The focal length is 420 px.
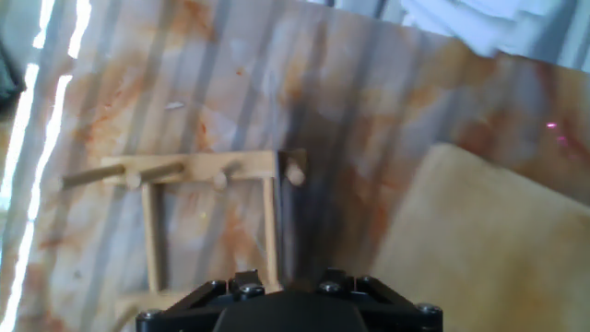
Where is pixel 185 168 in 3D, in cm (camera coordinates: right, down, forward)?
(-8.7, 0.5, 32.4)

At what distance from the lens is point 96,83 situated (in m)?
0.33

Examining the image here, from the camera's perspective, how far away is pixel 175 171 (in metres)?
0.31

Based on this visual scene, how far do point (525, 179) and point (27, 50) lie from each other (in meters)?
0.40

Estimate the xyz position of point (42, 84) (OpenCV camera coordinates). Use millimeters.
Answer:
(-198, -60, 325)

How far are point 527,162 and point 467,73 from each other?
91mm

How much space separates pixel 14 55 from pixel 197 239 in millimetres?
201

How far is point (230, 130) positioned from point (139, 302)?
0.15m

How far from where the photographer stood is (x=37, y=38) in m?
0.32

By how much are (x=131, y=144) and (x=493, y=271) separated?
31.0 cm

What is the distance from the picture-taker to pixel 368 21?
0.33 m

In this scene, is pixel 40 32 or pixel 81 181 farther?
pixel 40 32

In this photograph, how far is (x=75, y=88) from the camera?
32.7cm

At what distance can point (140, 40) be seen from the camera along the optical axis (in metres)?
0.33

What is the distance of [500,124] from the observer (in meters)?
0.35

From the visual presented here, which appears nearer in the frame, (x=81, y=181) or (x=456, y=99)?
(x=81, y=181)

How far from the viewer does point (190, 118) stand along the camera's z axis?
33.4 centimetres

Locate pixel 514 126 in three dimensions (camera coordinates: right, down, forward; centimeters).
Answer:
(18.0, -2.9, 34.7)

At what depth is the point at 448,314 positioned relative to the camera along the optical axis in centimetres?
34.2

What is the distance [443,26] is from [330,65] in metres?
0.10
